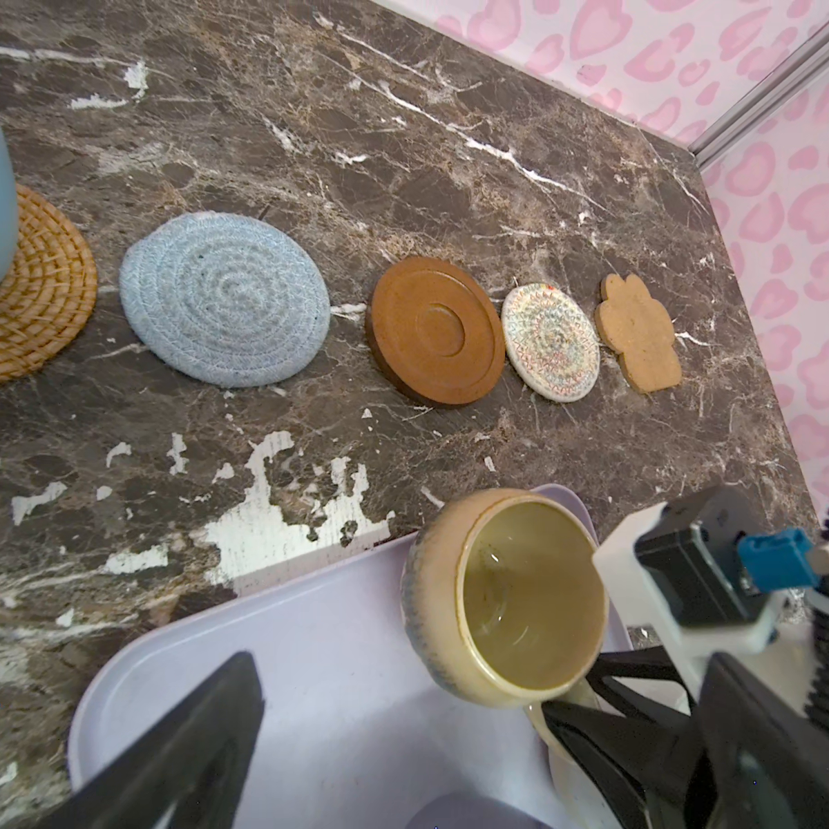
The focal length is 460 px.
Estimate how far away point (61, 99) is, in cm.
25.9
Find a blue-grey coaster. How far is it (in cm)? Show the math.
Location: (226, 300)
Edge pixels: (200, 380), (247, 217)
Size in pixels = √((247 - 200)² + (380 - 217)²) = 170 px
Physical size ≈ 10.4 cm
Depth = focal length × physical size / size in pixels = 460 × 10.4 / 170 = 28.1 cm
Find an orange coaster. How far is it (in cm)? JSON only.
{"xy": [23, 316], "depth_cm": 21.8}
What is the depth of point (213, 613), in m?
0.220
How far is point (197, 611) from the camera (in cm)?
22.5
